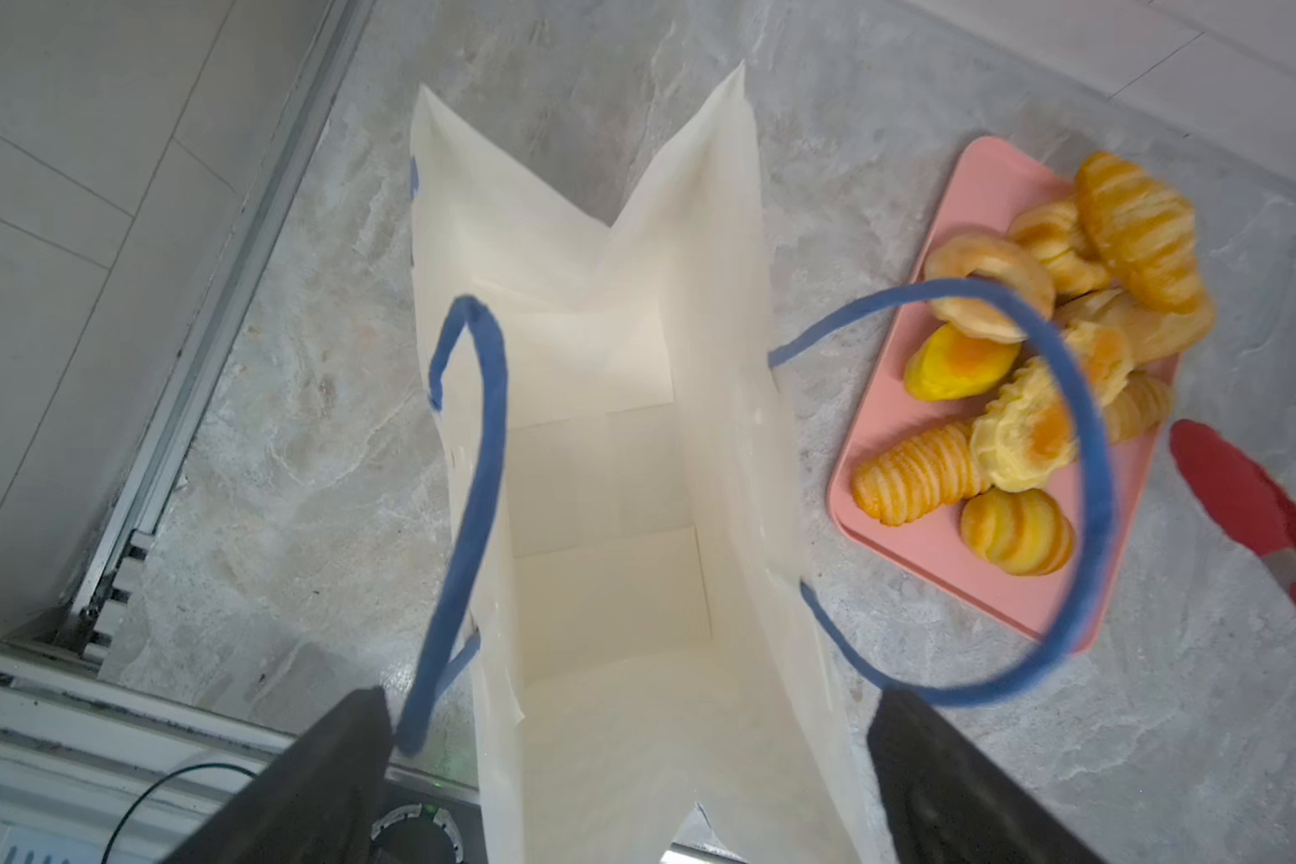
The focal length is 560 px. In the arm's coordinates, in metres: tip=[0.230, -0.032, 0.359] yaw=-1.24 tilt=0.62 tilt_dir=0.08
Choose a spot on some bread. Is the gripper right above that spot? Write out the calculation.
Bread: at (923, 474)
Going straight down, the gripper lands at: (564, 510)
Gap right in the picture ≈ 0.288 m
Gap up in the picture ≈ 0.023 m
Picture right, in the arm's axes = (cos(yaw), sin(yaw)) = (cos(-1.24), sin(-1.24)) = (0.325, -0.946)
Picture up, in the arm's axes = (-sin(yaw), cos(yaw)) = (0.946, 0.325)
Move = gap right × picture right + gap up × picture up = 0.288 × (0.325, -0.946) + 0.023 × (0.946, 0.325) = (0.115, -0.265) m
New position = tip + move = (0.230, -0.032) + (0.115, -0.265) = (0.345, -0.297) m
Distance to move = √(0.115² + (-0.265)²) = 0.289 m
Lined up (within 0.02 m)? 0.289 ≥ 0.02, so no
